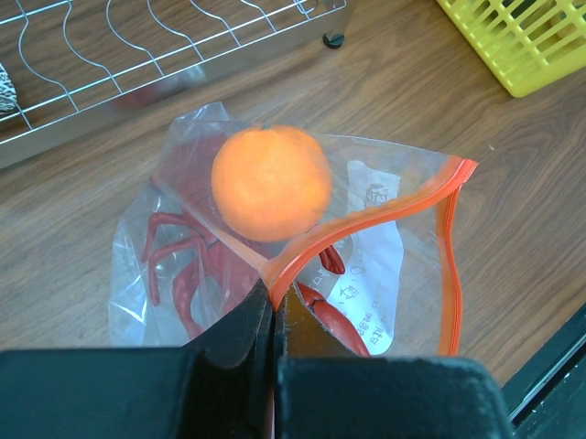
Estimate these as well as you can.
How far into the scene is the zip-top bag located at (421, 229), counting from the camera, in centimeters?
37.6 cm
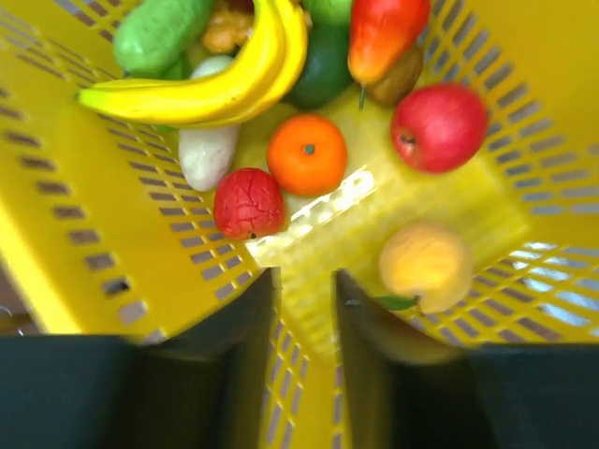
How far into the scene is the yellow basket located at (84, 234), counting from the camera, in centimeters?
18.9 cm
